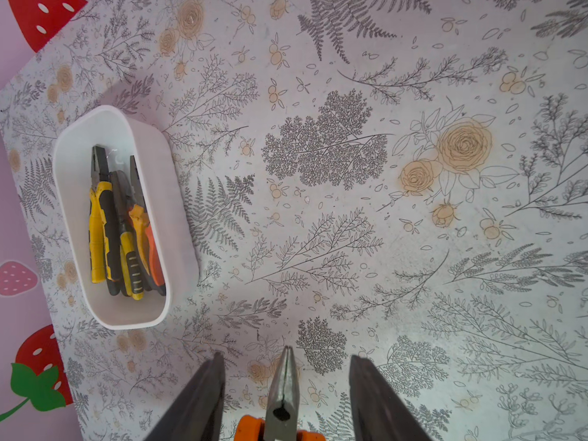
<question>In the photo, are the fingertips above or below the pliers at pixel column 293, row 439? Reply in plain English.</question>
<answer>The fingertips appear above the pliers at pixel column 293, row 439 in the photo.</answer>
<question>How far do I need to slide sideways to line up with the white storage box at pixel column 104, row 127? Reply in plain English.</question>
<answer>Just about 23.4 centimeters left.</answer>
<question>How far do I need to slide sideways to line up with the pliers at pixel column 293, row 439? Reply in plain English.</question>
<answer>Just about 0.5 centimeters right.</answer>
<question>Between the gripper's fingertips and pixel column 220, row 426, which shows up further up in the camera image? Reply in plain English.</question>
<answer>The gripper's fingertips are further up in the camera image.</answer>
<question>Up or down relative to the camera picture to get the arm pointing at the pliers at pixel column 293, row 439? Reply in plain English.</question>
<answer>Shift down, then it points at the pliers at pixel column 293, row 439.</answer>
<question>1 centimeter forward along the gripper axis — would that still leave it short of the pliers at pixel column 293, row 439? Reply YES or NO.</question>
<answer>YES</answer>
